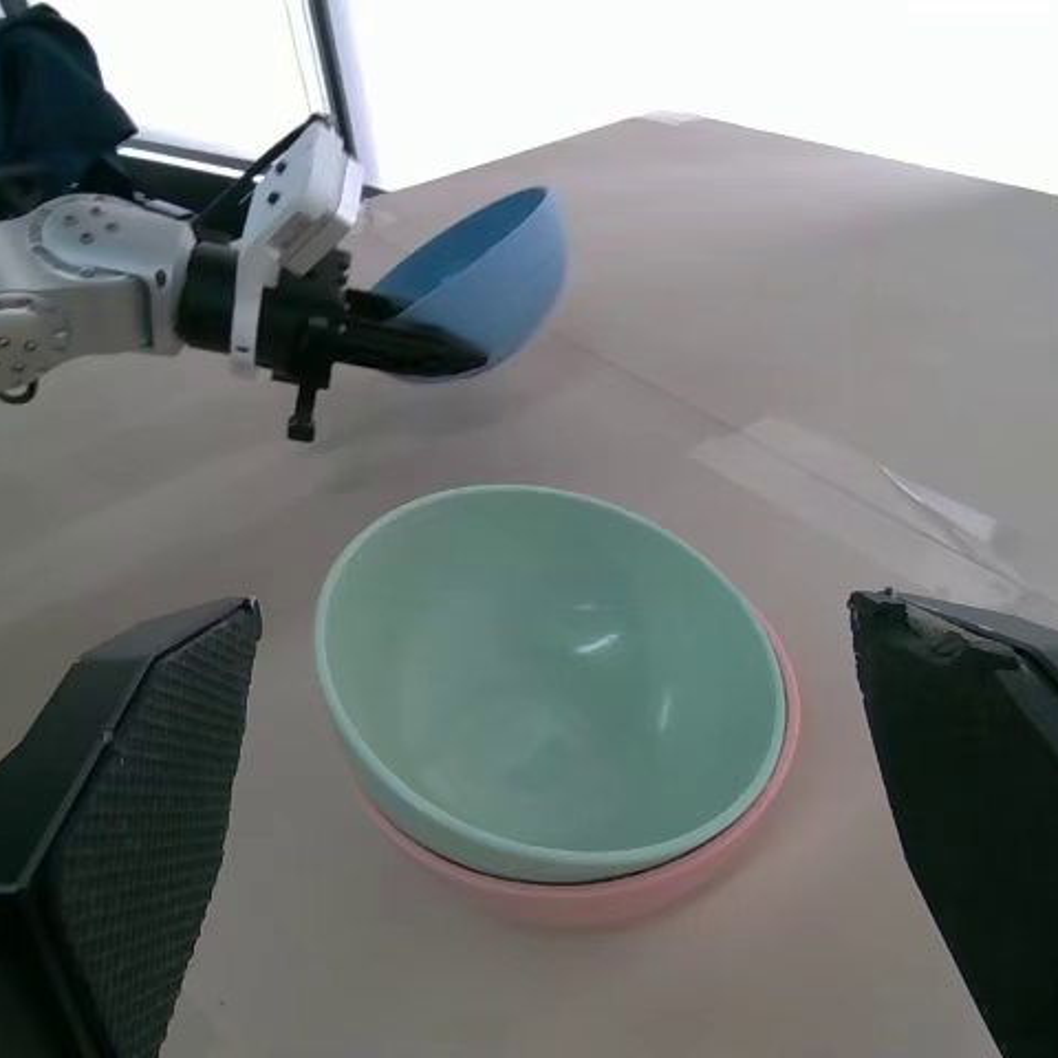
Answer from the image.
The real width of the round mint-green bowl seen at (x=543, y=662) is roughly 127 mm.
Of the salmon-pink bowl seen at (x=750, y=816) and the round mint-green bowl seen at (x=543, y=662), the camera is farther from the round mint-green bowl.
Measured in 3D, the distance from the salmon-pink bowl seen at (x=750, y=816) to the round mint-green bowl seen at (x=543, y=662) is 88 mm.
